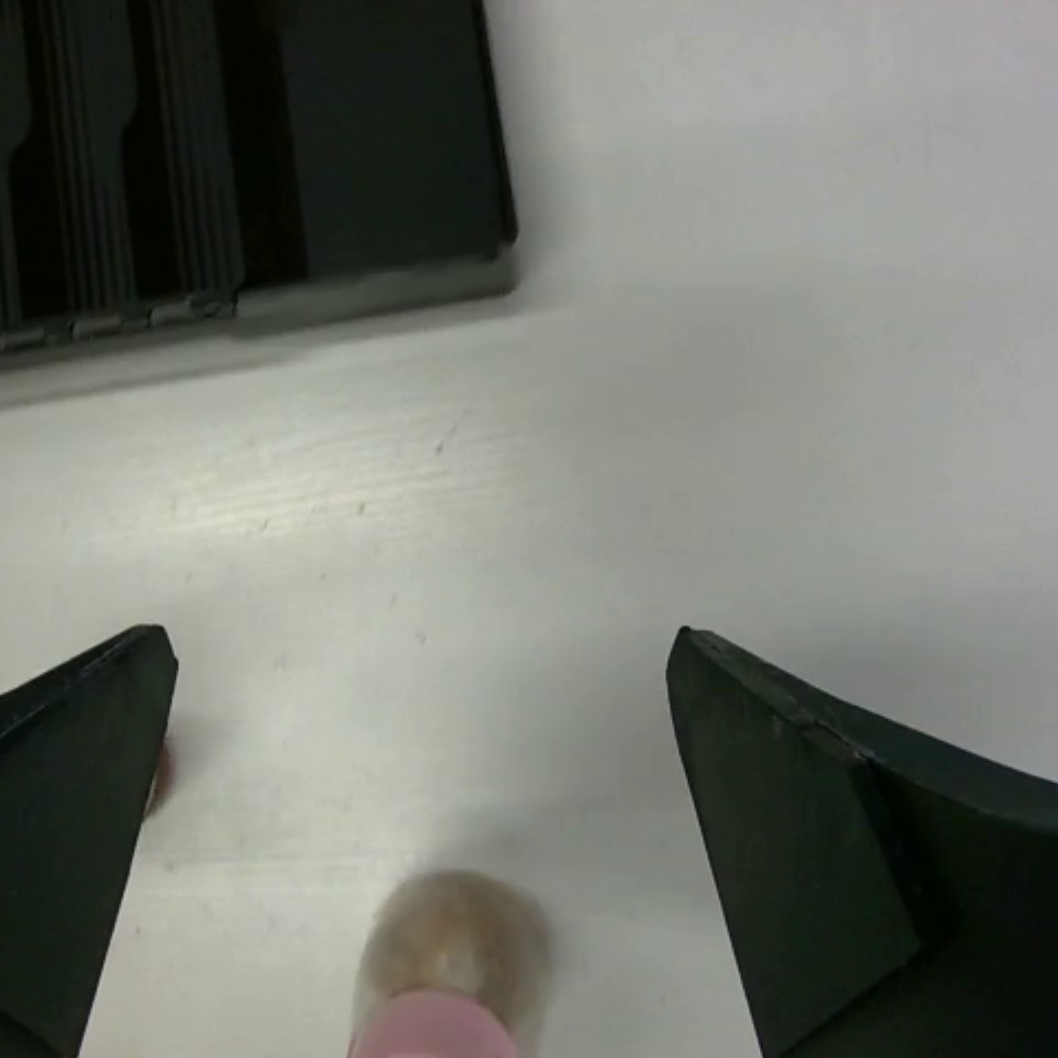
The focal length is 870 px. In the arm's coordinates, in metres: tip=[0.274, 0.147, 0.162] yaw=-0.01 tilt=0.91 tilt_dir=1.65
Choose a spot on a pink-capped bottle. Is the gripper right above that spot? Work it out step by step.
Pink-capped bottle: pixel (446, 970)
Where the gripper would land: (476, 607)
Offset right in the image ≈ -0.006 m
Offset up in the image ≈ -0.099 m
Image right, in the arm's axes = (cos(yaw), sin(yaw)) = (cos(-0.01), sin(-0.01)) = (1.000, -0.010)
Image up, in the arm's axes = (-sin(yaw), cos(yaw)) = (0.010, 1.000)
Move = offset right * image right + offset up * image up = -0.006 * (1.000, -0.010) + (-0.099) * (0.010, 1.000) = (-0.007, -0.099) m
New position = tip + move = (0.274, 0.147) + (-0.007, -0.099) = (0.267, 0.048) m
Length of the move = sqrt((-0.007)^2 + (-0.099)^2) = 0.099 m
Lined up (within 0.02 m)? 0.099 >= 0.02, so no
